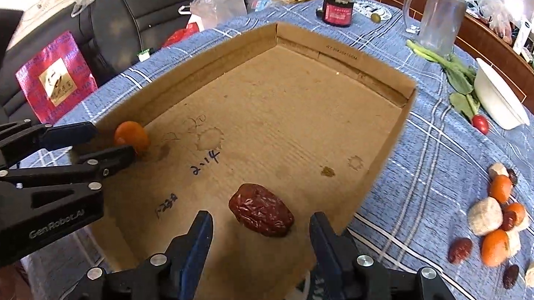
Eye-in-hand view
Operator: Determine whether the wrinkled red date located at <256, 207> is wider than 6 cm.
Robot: No.
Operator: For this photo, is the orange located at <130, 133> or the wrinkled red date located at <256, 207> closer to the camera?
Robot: The wrinkled red date.
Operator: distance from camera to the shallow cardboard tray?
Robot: 22.1 cm.
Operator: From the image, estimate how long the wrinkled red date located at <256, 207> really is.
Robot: 4.1 cm.
